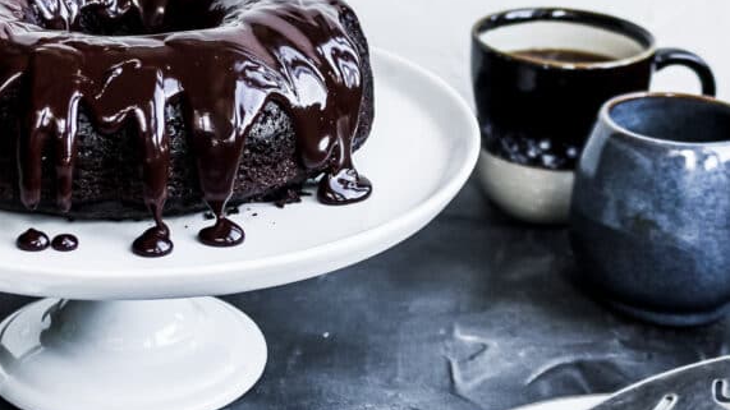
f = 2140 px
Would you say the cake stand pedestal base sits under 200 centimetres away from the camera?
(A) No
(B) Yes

B

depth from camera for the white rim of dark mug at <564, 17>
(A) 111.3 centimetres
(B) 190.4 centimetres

A

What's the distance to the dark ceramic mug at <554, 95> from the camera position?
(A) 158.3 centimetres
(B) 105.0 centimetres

B

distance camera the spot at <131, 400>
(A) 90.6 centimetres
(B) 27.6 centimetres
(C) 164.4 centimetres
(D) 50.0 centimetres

A

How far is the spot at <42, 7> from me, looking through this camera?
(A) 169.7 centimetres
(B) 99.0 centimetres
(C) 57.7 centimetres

B

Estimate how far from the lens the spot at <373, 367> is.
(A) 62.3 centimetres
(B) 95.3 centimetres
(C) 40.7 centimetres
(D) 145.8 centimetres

B

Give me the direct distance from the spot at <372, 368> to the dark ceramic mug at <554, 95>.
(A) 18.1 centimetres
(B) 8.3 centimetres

A

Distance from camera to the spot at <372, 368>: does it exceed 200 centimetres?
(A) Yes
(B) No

B

